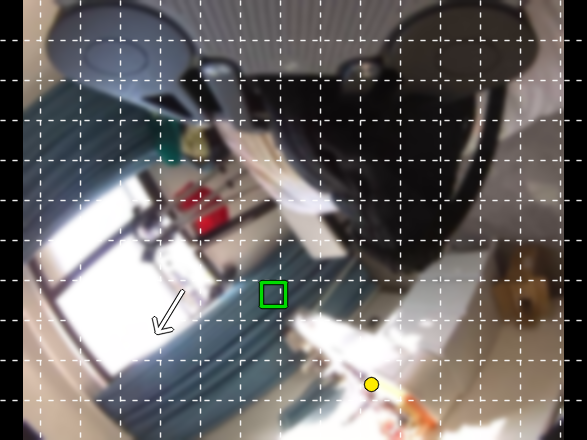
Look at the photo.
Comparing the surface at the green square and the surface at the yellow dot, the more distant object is the surface at the green square.
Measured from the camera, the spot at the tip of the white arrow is 5.5 ft away.
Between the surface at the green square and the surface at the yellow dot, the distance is 3.7 ft.
